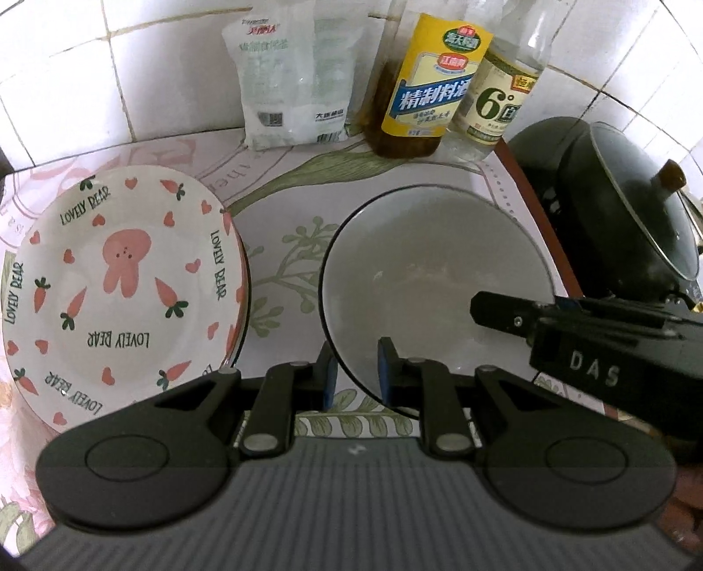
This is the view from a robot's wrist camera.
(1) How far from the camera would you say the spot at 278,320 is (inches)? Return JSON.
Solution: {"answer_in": 9.1}
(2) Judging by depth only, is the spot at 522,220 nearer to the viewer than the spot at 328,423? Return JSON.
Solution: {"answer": false}
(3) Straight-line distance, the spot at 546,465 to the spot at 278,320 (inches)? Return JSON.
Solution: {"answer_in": 8.1}
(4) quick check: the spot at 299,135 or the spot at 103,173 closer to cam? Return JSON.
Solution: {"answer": "spot at 103,173"}
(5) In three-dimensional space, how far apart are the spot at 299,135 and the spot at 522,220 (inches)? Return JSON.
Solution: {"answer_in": 10.0}
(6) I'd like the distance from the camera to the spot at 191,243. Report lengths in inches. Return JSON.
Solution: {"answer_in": 8.3}
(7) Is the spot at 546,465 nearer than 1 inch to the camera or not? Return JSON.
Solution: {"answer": false}
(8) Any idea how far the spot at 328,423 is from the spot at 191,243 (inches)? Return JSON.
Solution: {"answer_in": 6.2}
